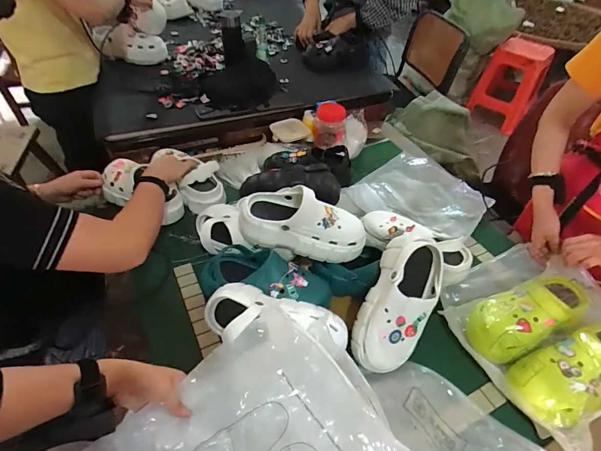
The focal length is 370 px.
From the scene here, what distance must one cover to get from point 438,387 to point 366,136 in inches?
29.93

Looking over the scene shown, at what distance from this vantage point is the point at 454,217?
3.027 ft

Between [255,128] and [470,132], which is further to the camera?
[470,132]

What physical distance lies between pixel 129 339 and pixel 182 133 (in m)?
0.584

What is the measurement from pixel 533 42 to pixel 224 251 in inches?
91.12

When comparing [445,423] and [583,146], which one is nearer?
[445,423]

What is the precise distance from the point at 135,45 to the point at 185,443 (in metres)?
1.163

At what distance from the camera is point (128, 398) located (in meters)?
0.511

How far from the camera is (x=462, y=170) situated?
4.439 ft

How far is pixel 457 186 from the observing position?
0.992 meters

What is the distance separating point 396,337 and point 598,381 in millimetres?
310

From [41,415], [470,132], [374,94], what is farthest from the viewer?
[470,132]

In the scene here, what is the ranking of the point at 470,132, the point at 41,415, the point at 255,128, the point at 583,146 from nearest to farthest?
1. the point at 41,415
2. the point at 583,146
3. the point at 255,128
4. the point at 470,132

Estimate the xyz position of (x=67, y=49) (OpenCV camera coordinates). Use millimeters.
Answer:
(-639, -484, 1010)

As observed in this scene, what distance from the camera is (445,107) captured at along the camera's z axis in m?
1.429

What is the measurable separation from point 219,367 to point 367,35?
116.9cm

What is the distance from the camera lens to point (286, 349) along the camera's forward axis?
535mm

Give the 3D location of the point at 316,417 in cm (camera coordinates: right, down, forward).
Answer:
(2.2, 25.4, 48.5)

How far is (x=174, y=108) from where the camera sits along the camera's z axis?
1056mm

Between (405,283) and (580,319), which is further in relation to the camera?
(580,319)

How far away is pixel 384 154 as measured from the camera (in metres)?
1.135

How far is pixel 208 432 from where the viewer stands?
49.0cm

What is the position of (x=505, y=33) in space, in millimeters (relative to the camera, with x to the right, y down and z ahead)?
(1182, -1103, 2111)
